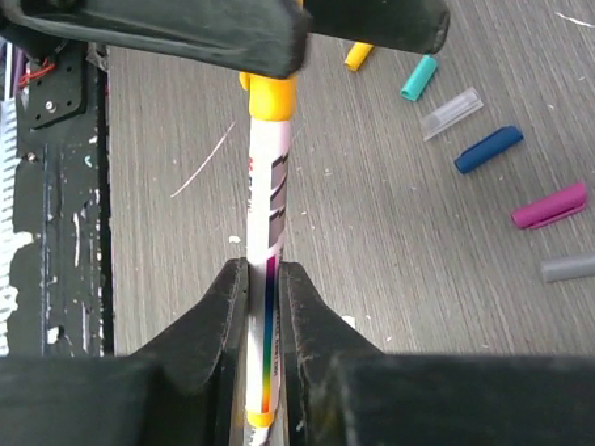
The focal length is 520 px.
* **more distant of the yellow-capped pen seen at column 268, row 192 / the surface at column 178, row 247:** surface at column 178, row 247
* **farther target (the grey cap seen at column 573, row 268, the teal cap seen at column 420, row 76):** teal cap
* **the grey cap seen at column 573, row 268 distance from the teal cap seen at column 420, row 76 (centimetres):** 15
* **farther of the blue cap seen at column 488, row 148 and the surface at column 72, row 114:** surface at column 72, row 114
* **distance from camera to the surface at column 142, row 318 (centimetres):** 40
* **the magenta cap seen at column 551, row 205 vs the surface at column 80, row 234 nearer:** magenta cap seen at column 551, row 205
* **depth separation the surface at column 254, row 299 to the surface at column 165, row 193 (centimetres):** 28
